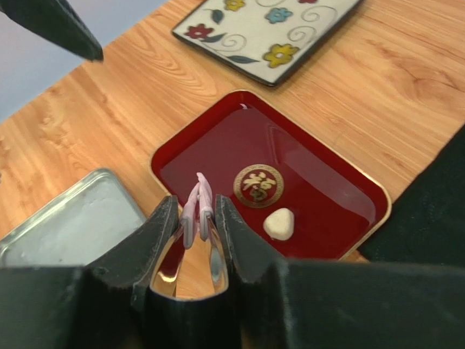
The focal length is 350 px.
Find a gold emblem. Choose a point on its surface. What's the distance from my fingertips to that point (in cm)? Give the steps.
Where the fingertips would meet: at (192, 205), depth ≈ 14.9 cm
Gold emblem: at (257, 187), depth ≈ 39.7 cm
Forward = object depth - fingertip depth = 39.7 - 14.9 = 24.8 cm
Right of the fingertips ≈ 7.3 cm
Down from the fingertips ≈ 0.8 cm
Distance = √(forward² + right² + down²) = √(24.8² + 7.3² + 0.8²) = 25.9 cm
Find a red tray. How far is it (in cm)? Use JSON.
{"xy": [243, 141], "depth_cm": 43.4}
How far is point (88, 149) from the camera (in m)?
0.497
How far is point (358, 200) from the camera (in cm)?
36.0
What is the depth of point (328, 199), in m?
0.369
